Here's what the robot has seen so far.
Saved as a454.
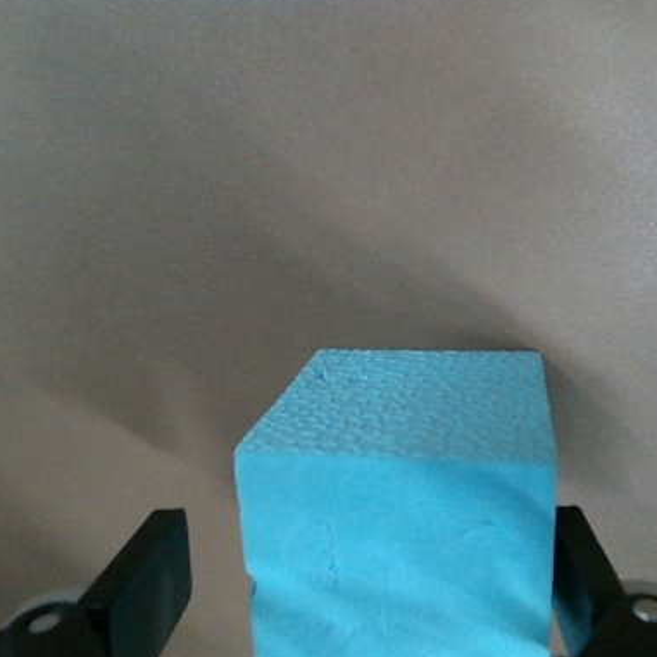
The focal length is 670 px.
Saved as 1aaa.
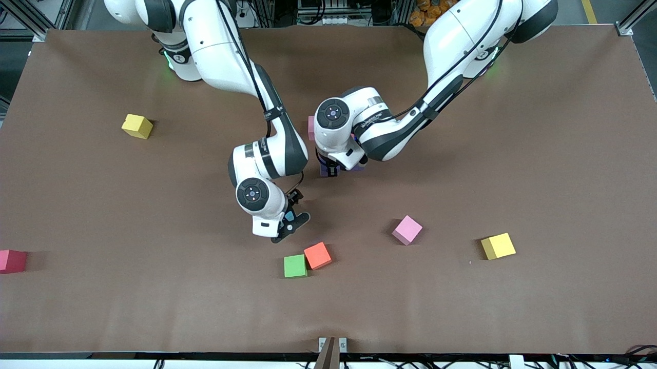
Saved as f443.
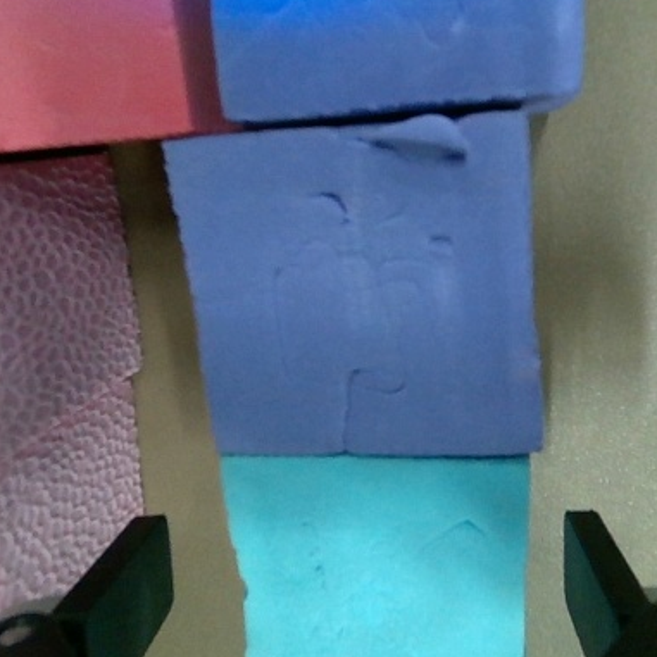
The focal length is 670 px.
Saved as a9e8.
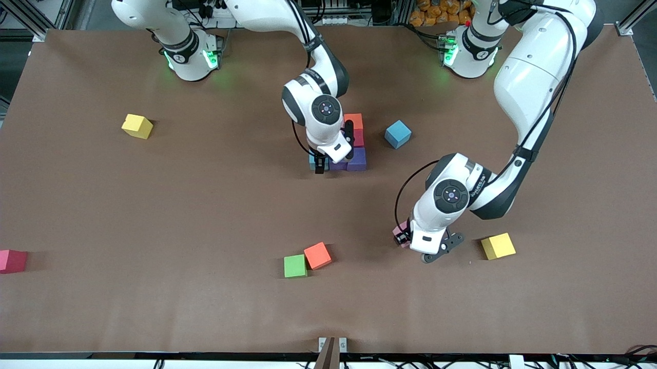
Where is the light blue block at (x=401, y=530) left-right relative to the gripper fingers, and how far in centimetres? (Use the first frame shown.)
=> Right by 0.8 cm.
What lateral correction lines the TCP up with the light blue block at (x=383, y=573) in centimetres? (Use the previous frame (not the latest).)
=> Right by 0.5 cm.
